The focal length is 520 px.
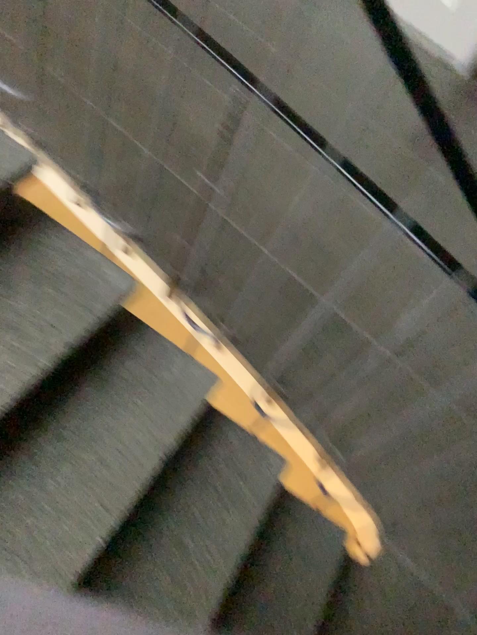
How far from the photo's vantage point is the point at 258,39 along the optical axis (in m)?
3.33

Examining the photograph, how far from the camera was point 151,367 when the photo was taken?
1329mm

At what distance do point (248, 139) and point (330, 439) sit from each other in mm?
1632

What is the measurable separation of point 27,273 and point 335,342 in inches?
51.6

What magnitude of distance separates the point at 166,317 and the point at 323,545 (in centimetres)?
81

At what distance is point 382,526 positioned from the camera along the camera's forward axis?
167cm

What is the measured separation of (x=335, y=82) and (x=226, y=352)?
2291 mm

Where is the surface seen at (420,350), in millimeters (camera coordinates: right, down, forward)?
(798, 170, 2297)

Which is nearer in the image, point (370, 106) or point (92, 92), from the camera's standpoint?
point (92, 92)

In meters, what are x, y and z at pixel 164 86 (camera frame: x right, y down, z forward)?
(-0.39, -1.18, 2.75)

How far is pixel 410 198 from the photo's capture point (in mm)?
2924

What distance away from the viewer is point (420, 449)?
2.04m

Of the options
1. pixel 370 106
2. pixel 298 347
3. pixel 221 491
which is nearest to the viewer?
pixel 221 491

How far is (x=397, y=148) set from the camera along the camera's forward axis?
3.20m

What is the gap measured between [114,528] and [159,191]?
1578mm

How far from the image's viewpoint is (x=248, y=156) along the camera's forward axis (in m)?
2.68

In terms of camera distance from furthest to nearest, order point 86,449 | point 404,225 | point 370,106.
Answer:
1. point 370,106
2. point 404,225
3. point 86,449

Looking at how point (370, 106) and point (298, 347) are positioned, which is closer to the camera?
point (298, 347)

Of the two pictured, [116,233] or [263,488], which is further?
[116,233]

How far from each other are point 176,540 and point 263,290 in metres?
1.14

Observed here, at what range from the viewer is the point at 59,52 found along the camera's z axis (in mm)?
2574

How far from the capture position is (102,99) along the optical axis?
2.63 metres

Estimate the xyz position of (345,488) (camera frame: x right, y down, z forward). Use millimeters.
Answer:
(391, 646, 1905)
